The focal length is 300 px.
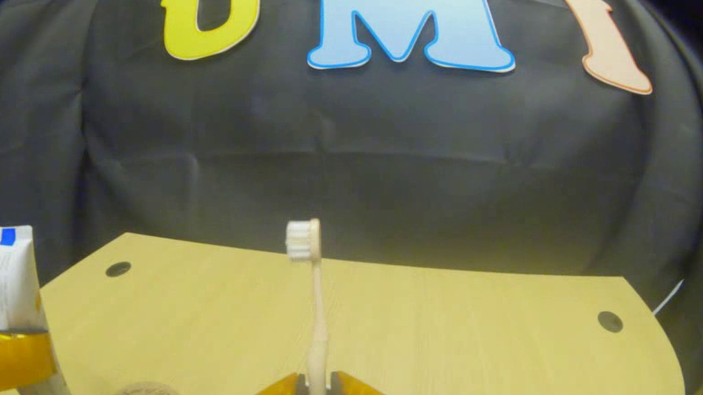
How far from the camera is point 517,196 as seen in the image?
43.9cm

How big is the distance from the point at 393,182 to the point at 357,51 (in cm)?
27.2

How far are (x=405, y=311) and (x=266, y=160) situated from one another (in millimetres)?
396

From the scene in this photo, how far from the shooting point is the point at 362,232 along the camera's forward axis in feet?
1.74

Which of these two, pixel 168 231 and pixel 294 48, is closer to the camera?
pixel 294 48

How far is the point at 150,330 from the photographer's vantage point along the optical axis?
281 millimetres

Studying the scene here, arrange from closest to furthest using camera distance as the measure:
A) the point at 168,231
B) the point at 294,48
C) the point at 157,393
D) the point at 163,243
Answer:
the point at 157,393 → the point at 294,48 → the point at 163,243 → the point at 168,231

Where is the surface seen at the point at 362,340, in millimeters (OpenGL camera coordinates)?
(17, -188, -303)

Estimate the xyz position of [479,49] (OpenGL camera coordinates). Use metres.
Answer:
(0.215, 0.287, -0.393)

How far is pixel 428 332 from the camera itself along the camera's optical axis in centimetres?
31.4

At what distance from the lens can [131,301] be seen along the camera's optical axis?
13.05 inches

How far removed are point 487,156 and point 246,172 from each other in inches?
17.71

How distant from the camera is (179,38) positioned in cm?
51.6

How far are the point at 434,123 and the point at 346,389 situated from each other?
44.1 cm

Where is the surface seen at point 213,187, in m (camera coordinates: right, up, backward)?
(-0.300, 0.033, -0.592)

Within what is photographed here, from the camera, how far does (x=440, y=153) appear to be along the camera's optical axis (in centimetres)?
46.1

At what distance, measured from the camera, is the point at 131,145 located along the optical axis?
0.62m

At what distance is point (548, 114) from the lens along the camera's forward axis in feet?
1.27

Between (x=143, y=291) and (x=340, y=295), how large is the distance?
1.069ft

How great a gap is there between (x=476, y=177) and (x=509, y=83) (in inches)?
7.74

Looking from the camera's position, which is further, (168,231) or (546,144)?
(168,231)

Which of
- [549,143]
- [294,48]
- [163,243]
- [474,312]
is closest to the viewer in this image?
[474,312]

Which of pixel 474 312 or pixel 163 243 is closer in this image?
pixel 474 312
